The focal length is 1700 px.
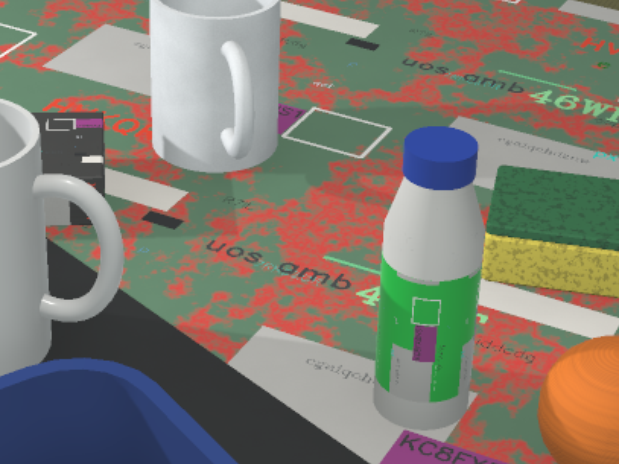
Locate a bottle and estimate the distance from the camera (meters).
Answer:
[429, 283], 0.692 meters

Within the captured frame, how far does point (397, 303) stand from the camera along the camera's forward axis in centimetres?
70.4

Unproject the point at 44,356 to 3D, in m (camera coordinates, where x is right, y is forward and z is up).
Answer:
(-0.118, 0.769, -0.056)

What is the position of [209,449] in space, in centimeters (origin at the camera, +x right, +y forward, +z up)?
(-3.6, 62.3, -7.9)

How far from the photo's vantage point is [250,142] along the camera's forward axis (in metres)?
0.870

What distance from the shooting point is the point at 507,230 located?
2.668 feet

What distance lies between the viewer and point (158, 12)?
880mm

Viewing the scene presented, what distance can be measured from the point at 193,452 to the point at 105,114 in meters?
0.375

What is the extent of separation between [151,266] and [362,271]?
103mm

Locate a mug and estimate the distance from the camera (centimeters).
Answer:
(215, 67), 88.1 centimeters

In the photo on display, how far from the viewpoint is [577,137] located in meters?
0.961

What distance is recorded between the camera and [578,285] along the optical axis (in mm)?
821

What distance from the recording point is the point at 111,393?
66.5 centimetres

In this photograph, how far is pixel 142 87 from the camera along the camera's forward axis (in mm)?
995
